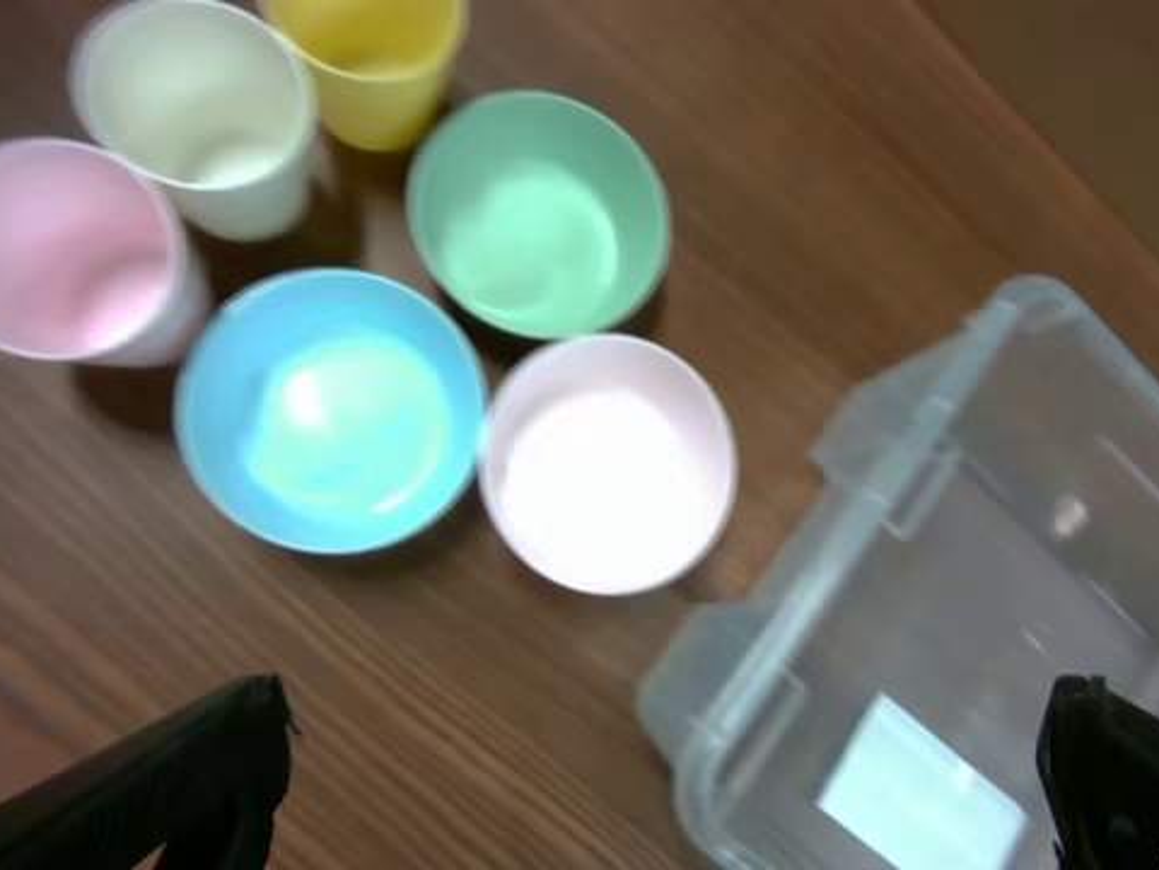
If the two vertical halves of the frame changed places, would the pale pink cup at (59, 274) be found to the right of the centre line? Yes
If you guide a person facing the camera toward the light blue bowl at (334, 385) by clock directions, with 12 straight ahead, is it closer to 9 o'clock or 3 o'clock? 3 o'clock
